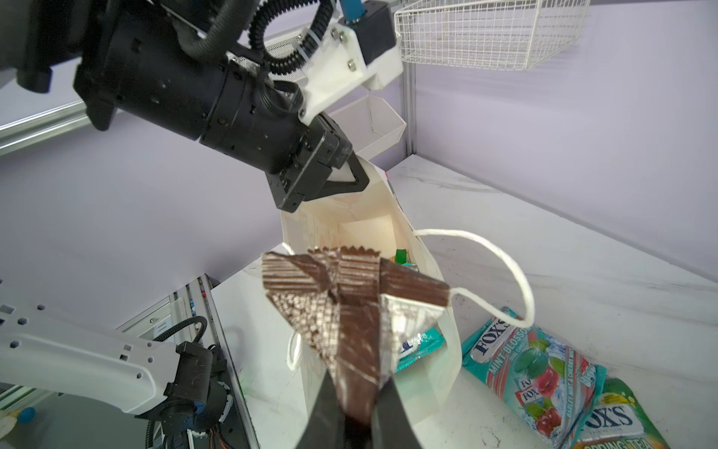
Report the depth value at the dark-brown wrapper near (341, 303). Report lengths in cm. Roughly is fine. Say it as you would aloud. eight centimetres
Guess how far the spot at pixel (87, 360) is from the lens. Report lengths in cm. Roughly is fine. Say it as you would aloud. twenty-five centimetres
What's the length of the vector from the spot at pixel (639, 252) to the dark-brown wrapper near (341, 303)? Report lengths in cm. Roughly is fine. Say it as you would aloud. sixty-seven centimetres
Is the spot at pixel (639, 252) more distant from the camera than 30 centimetres? yes
Please tell me the depth of the spot at pixel (649, 159) as seen from the camera. Report lengths in cm. Roughly is fine. Say it as you would aloud. forty-three centimetres
Is the spot at pixel (383, 394) less than 3.3 centimetres from the camera? no
